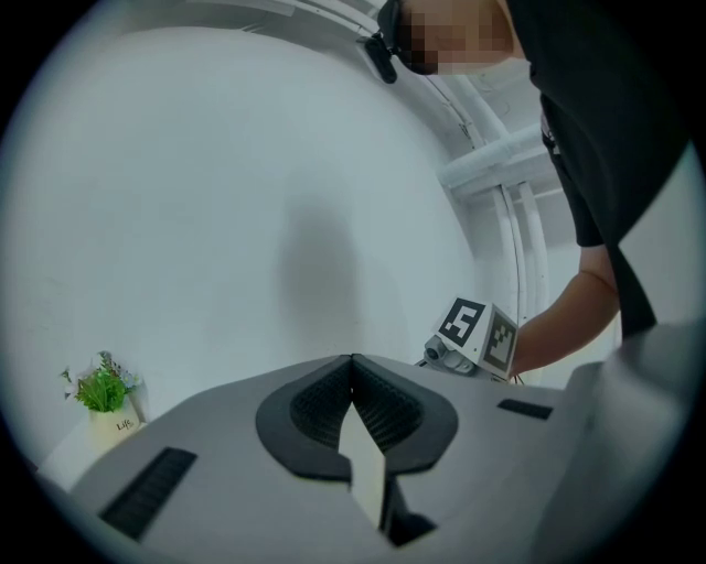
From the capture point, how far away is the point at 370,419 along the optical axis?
82mm

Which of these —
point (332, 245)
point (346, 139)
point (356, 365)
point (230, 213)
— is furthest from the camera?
point (346, 139)

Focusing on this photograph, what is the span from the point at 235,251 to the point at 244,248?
22mm

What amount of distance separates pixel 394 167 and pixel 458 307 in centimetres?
78.8

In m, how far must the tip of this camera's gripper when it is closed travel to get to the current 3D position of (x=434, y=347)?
0.122

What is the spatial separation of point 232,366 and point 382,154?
96.6cm

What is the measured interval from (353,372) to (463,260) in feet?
4.100

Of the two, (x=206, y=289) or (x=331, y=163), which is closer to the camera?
(x=206, y=289)

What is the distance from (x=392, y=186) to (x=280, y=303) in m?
0.659

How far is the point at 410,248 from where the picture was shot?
702 millimetres

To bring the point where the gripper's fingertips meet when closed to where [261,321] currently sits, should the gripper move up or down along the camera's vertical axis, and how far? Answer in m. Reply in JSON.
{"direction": "down", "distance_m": 0.043}

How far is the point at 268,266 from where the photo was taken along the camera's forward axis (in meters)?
0.387

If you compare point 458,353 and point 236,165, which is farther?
point 236,165

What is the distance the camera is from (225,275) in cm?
32.9

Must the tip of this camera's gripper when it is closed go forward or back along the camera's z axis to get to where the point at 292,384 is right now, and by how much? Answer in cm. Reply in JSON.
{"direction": "back", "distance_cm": 4.1}

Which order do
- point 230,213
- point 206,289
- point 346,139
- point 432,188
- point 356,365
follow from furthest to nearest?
point 432,188, point 346,139, point 230,213, point 206,289, point 356,365

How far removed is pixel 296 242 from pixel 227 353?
323mm

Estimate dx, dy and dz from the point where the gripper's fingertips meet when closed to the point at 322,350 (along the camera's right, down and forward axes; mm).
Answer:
(-93, 142, 333)

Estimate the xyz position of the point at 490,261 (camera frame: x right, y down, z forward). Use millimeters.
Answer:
(1125, -163, 1133)

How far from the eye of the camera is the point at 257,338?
35.6 centimetres

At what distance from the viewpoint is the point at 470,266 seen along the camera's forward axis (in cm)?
111.4

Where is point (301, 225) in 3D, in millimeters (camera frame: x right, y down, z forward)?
(-143, -158, 442)

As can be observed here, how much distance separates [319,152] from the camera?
1.596ft

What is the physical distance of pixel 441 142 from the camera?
3.850 feet

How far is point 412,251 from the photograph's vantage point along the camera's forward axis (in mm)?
702

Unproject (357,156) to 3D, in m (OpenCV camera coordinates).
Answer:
(0.020, -0.505, 0.581)
